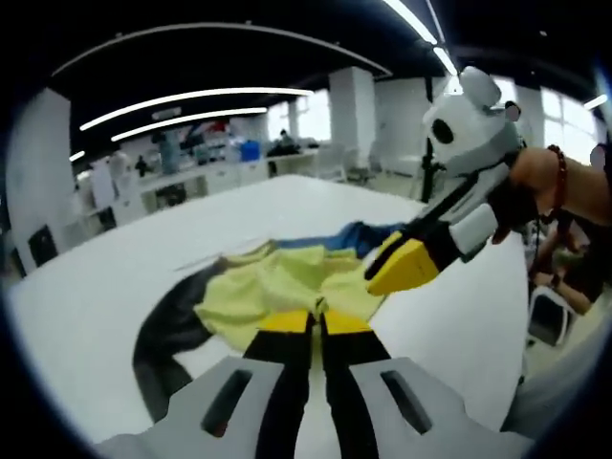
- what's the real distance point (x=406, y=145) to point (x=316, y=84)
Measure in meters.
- Best guess: 2.83 m.
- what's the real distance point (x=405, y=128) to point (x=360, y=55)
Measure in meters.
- Best guess: 1.99 m.
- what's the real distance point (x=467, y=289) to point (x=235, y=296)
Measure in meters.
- Best guess: 0.37 m.
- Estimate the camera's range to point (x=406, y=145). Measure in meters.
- Close to 4.13 m.
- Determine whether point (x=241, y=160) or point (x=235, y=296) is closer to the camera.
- Pretty sure it's point (x=235, y=296).
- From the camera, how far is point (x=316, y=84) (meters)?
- It's roughly 4.49 m from the lens.
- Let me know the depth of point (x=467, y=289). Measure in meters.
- Around 0.25 m.
